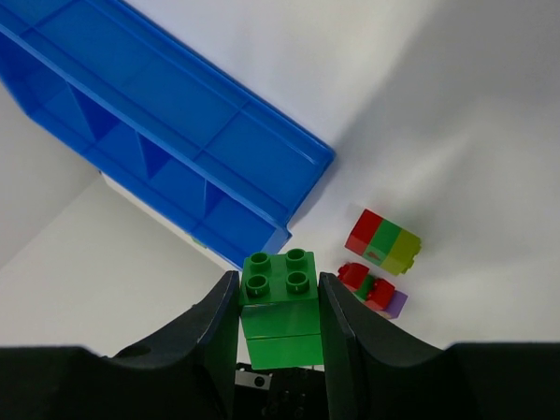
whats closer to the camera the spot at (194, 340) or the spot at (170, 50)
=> the spot at (194, 340)
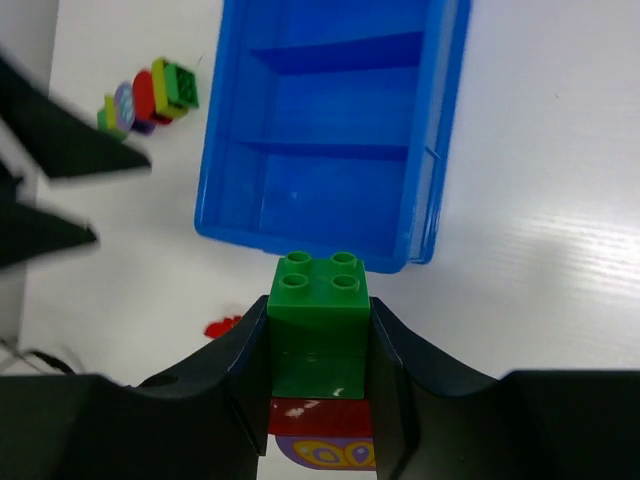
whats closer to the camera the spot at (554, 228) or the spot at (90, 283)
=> the spot at (554, 228)
